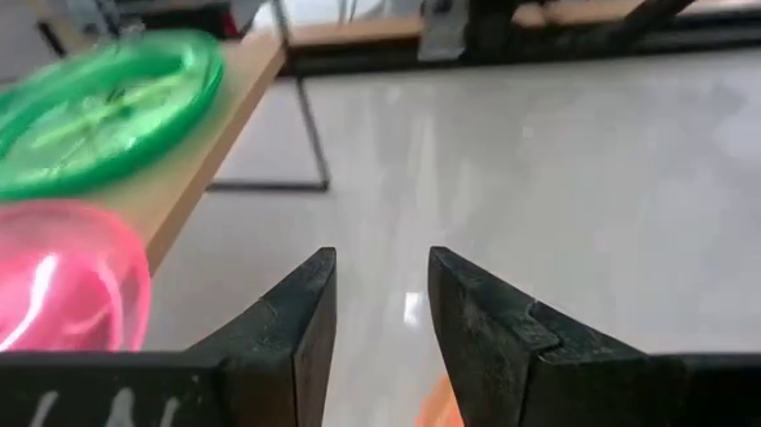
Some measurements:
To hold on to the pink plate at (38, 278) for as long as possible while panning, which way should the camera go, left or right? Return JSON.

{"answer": "left"}

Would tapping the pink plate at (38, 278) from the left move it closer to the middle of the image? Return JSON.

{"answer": "yes"}

